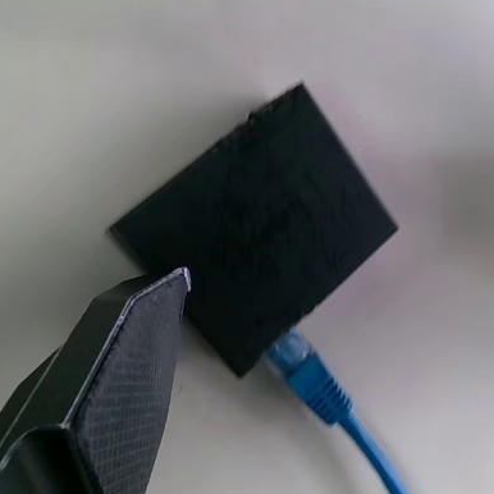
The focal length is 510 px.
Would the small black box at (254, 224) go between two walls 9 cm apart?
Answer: yes
